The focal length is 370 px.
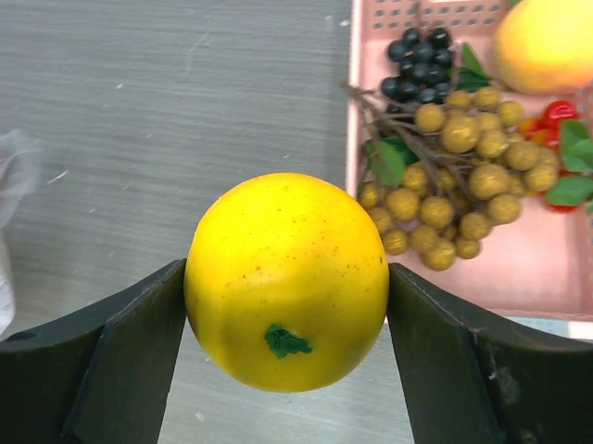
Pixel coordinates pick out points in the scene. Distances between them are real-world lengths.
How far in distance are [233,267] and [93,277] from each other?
322mm

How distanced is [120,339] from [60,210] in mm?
371

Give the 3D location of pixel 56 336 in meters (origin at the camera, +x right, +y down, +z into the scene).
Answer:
(-0.048, 0.022, 0.073)

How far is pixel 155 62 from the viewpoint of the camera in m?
0.41

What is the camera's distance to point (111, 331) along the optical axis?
8.4cm

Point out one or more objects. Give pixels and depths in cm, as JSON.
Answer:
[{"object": "orange fruit", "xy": [285, 268], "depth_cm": 10.9}, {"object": "pink basket", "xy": [556, 268], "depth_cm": 31.2}]

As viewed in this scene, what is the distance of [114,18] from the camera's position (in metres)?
0.43

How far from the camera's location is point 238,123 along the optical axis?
38.3 cm

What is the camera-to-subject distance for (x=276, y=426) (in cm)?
32.0

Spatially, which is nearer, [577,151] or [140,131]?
[577,151]

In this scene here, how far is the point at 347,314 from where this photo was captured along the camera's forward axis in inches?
4.48

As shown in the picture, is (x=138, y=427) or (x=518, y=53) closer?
(x=138, y=427)

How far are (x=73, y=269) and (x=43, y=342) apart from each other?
35.8 cm

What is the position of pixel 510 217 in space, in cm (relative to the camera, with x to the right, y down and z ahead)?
(15.8, -0.6, 26.1)

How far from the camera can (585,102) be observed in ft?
1.01

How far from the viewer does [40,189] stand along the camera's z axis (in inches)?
15.75

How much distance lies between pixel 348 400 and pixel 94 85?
43.2 centimetres

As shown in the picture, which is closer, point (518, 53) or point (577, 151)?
point (577, 151)
